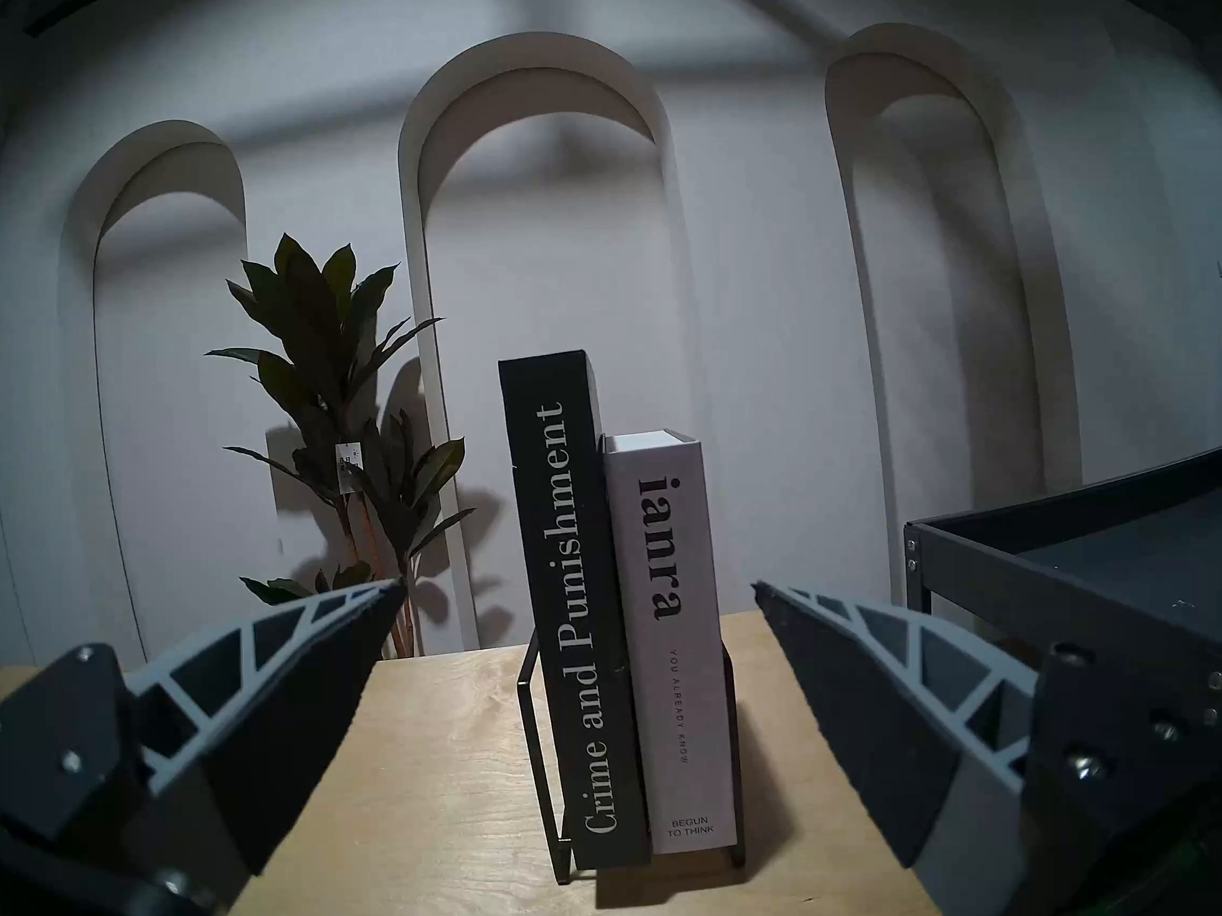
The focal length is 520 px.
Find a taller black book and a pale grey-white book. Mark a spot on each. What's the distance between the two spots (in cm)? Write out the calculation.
Taller black book: pixel (545, 391), depth ≈ 23.3 cm
Pale grey-white book: pixel (655, 472), depth ≈ 24.2 cm
Difference in the image plane ≈ 6.2 cm
Depth difference = 24.2 - 23.3 = 0.9 cm
Distance = √(difference in the image plane² + depth difference²) = √(6.2² + 0.9²) = 6.3 cm
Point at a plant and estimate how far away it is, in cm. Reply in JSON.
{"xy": [323, 318], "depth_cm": 116.0}
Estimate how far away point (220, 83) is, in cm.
139.5
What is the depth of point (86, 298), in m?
1.547
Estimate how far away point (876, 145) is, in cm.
164.1
